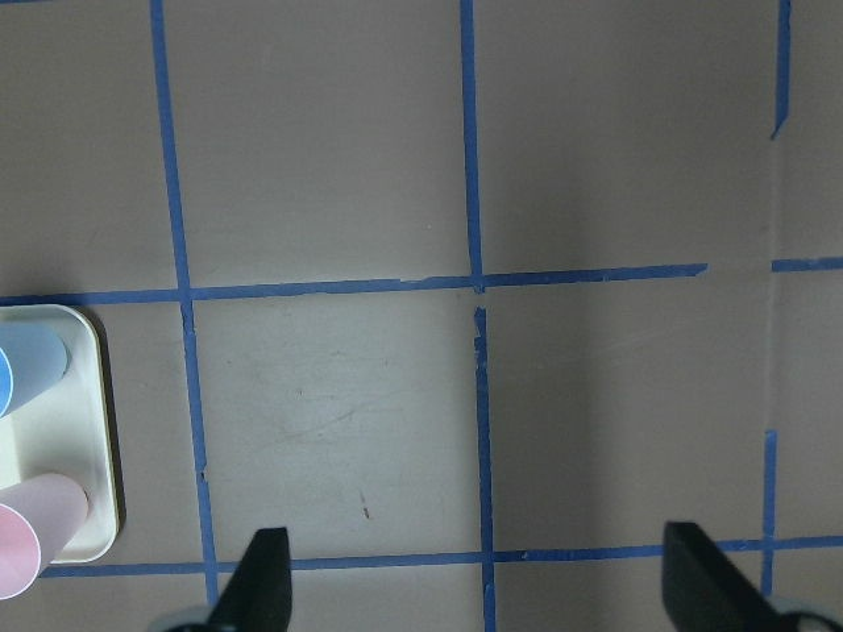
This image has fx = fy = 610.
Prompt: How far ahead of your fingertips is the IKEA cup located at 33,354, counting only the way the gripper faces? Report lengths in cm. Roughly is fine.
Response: 29cm.

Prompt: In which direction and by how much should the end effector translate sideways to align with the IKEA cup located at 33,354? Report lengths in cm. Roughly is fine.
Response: 31cm to the left.

